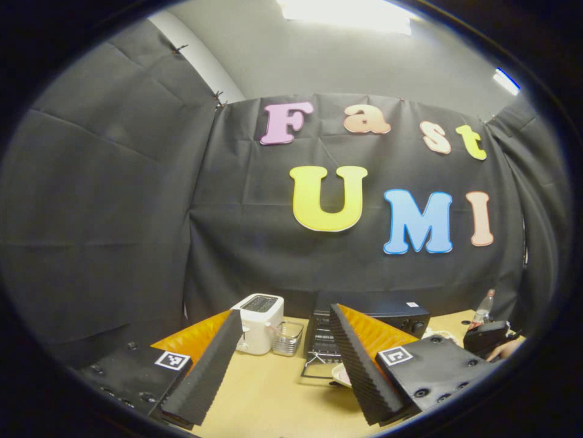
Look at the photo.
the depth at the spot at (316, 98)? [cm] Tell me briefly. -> Seen from the camera, the spot at (316, 98) lies at a depth of 101 cm.
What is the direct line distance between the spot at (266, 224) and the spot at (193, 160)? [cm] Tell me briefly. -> The spot at (266, 224) and the spot at (193, 160) are 57 cm apart.
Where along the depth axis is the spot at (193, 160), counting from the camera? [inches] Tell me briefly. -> The distance from the camera to the spot at (193, 160) is 36 in.
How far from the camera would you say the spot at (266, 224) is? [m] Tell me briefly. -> From the viewpoint of this photo, the spot at (266, 224) is 0.86 m away.
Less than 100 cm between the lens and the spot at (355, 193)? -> Yep.
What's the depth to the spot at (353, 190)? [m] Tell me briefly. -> In this image, the depth of the spot at (353, 190) is roughly 0.82 m.
